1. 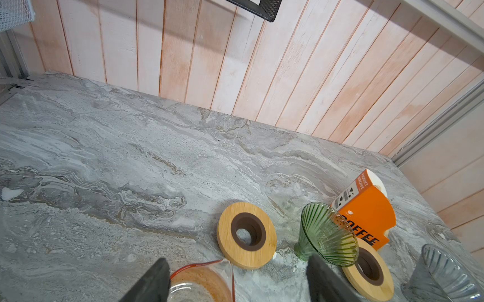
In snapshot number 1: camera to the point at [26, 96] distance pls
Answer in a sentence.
The distance between the lens and the point at [26, 96] is 354 mm.

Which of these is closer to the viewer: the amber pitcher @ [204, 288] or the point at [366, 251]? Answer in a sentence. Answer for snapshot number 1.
Between the amber pitcher @ [204, 288] and the point at [366, 251], the one closer to the camera is the amber pitcher @ [204, 288].

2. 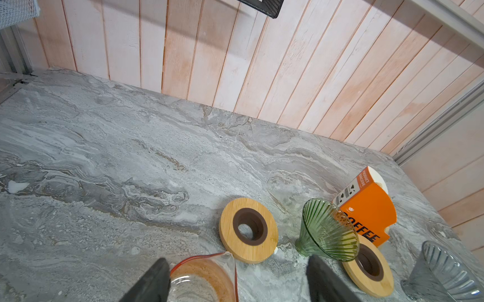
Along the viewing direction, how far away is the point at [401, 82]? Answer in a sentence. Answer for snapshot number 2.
The depth at the point at [401, 82] is 581 mm.

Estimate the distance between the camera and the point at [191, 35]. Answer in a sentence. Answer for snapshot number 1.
From the lens, the point at [191, 35] is about 427 mm away.

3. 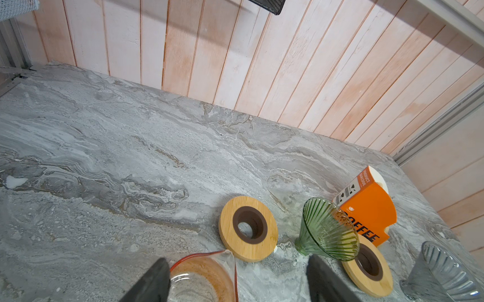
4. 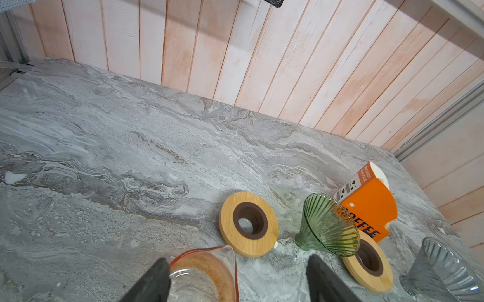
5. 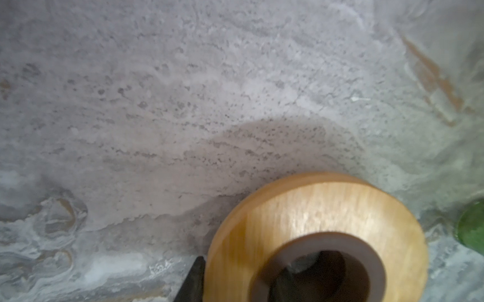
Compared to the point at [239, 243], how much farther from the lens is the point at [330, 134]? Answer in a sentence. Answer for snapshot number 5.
How much farther the point at [330, 134] is than the point at [239, 243] from the camera: 25 mm.

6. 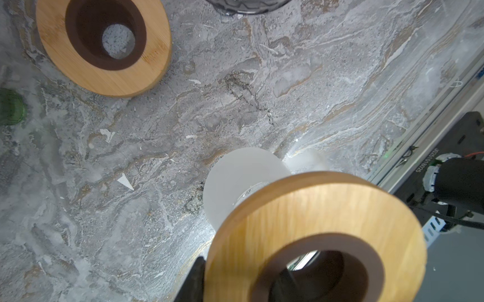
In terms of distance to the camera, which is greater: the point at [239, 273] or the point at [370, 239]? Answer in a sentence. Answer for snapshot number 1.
Between the point at [239, 273] and the point at [370, 239], the more distant from the lens is the point at [370, 239].

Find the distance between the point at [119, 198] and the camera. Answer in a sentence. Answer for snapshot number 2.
The depth of the point at [119, 198] is 283 mm.

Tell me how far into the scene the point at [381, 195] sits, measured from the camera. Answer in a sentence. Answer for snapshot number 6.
The camera sees the point at [381, 195] at a depth of 72 mm.

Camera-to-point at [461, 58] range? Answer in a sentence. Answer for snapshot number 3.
From where the picture was taken, the point at [461, 58] is about 550 mm away.

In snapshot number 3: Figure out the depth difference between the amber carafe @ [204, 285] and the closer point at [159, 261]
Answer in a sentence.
The extra depth of the amber carafe @ [204, 285] over the point at [159, 261] is 157 mm.

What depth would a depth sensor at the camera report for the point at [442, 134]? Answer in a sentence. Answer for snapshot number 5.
Along the camera's viewing axis, the point at [442, 134] is 101 mm out.

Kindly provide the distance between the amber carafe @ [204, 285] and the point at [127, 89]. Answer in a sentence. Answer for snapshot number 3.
The Euclidean distance from the amber carafe @ [204, 285] to the point at [127, 89] measures 432 mm.

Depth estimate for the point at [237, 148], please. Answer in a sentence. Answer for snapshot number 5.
The range from the camera to the point at [237, 148] is 92 mm.

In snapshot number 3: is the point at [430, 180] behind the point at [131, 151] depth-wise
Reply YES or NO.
YES

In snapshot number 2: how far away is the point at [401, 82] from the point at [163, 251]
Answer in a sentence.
The distance from the point at [163, 251] to the point at [401, 82] is 742 mm.

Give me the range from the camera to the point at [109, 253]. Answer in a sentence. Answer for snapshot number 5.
The point at [109, 253] is at a depth of 96 mm.

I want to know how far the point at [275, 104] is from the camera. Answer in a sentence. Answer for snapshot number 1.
The range from the camera to the point at [275, 104] is 566 mm.

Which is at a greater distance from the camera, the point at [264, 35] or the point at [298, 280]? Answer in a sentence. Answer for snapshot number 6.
Between the point at [264, 35] and the point at [298, 280], the greater distance from the camera belongs to the point at [264, 35].

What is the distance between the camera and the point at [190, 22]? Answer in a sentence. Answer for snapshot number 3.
Looking through the camera, the point at [190, 22] is about 417 mm away.

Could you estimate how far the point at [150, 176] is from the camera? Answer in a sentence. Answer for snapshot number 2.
The estimated depth of the point at [150, 176] from the camera is 327 mm.

